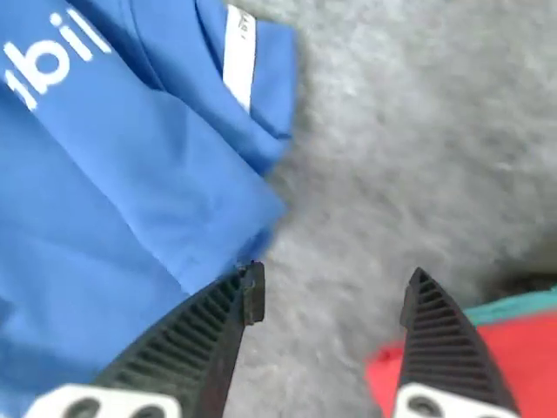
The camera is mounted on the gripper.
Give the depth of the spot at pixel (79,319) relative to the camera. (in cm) Estimated at 17.2 cm.
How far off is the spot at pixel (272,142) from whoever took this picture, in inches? Depth: 6.2 in.
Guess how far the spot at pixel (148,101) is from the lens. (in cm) Estimated at 14.2 cm.
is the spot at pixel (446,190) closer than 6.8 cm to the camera no
